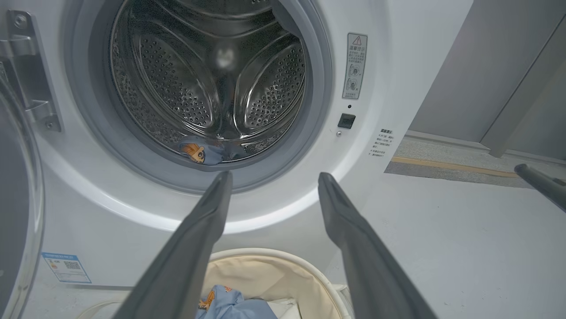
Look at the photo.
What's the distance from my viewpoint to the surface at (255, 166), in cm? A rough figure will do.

about 39 cm

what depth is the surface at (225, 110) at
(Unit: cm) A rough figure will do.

about 62 cm

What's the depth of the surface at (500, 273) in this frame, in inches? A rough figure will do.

about 29 in

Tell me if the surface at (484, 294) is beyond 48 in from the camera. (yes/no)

no

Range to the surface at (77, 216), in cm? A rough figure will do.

about 33 cm

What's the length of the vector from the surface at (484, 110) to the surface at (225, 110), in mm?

about 1471 mm

